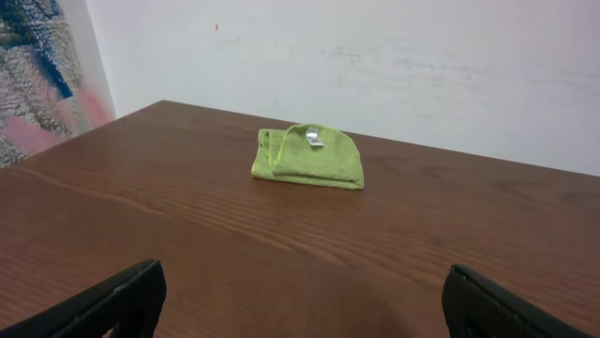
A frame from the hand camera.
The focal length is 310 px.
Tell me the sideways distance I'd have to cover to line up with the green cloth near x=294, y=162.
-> left by 1.2 centimeters
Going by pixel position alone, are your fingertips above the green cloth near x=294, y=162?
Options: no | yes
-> no
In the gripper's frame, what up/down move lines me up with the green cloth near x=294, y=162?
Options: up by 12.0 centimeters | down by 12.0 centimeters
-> down by 12.0 centimeters
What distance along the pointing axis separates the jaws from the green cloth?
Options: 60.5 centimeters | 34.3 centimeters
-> 34.3 centimeters
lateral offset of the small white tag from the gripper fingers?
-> right by 2.0 centimeters
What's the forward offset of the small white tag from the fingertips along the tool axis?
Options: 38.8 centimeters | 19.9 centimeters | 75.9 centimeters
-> 38.8 centimeters
